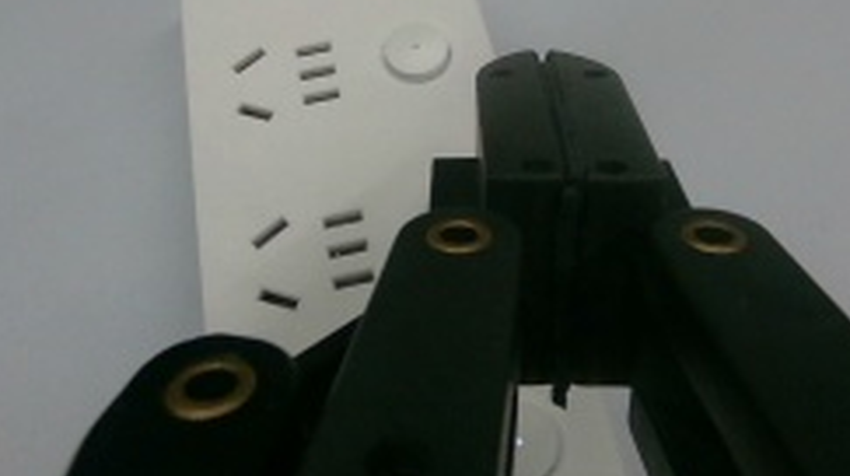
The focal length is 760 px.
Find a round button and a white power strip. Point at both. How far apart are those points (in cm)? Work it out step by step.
Round button: at (414, 50), depth ≈ 16.6 cm
White power strip: at (337, 40), depth ≈ 16.9 cm
Difference across the image ≈ 1.8 cm
Depth difference = 16.9 - 16.6 = 0.3 cm
Distance = √(difference across the image² + depth difference²) = √(1.8² + 0.3²) = 1.8 cm
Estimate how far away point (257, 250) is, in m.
0.146
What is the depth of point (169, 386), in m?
0.061
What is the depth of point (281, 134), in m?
0.158
